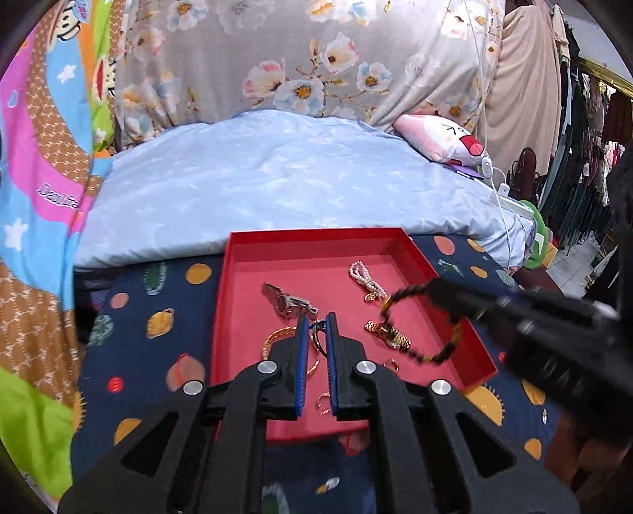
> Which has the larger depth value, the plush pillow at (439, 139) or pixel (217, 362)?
plush pillow at (439, 139)
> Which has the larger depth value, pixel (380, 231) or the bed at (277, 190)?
bed at (277, 190)
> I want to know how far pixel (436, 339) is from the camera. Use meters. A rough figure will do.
0.25
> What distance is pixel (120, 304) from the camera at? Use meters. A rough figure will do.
0.24
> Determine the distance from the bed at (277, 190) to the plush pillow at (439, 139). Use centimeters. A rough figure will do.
77
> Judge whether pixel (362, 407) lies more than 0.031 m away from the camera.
yes
